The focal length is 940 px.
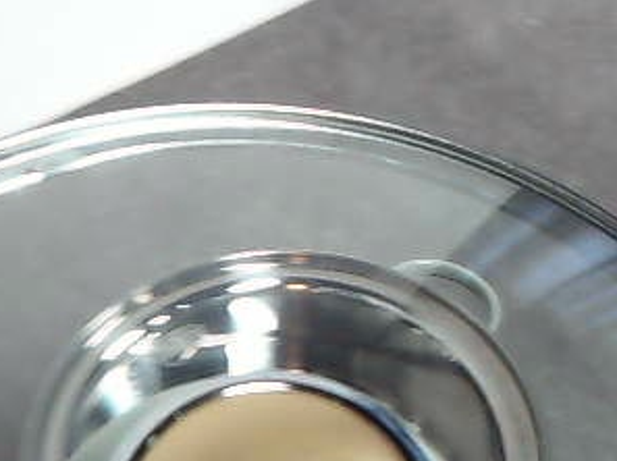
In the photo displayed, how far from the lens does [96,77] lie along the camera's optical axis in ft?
2.784

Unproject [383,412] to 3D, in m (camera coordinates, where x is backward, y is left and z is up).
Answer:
(-0.116, -0.009, -0.023)

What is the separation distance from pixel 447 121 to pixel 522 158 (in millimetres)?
78

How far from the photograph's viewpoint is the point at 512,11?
0.979 metres

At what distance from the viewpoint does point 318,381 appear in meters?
0.118

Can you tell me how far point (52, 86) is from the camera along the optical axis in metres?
0.820

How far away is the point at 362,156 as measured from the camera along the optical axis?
0.765 feet

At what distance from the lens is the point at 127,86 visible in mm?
881

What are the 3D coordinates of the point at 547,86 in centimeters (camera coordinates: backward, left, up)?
(-88.3, -21.6, 13.0)

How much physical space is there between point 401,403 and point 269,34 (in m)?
0.780

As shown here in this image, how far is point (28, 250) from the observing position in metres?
0.215

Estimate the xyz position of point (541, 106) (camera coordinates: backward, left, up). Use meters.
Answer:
(-0.861, -0.206, 0.108)

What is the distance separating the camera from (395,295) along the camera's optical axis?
0.215 m

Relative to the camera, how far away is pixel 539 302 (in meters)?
0.223

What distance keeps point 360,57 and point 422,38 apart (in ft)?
0.228

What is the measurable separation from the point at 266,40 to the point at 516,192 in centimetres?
73.6
